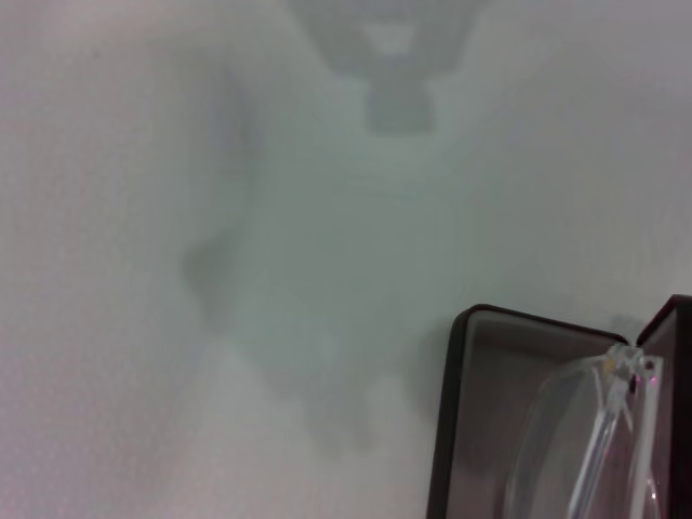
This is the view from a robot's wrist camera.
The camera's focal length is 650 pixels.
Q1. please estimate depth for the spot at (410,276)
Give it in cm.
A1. 25.4 cm

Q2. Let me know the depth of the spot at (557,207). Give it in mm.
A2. 273 mm

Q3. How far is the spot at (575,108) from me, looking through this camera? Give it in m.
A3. 0.287 m

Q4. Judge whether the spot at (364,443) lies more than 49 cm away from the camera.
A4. no

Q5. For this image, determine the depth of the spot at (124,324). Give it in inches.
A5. 9.0 in

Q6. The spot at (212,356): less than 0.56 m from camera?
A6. yes

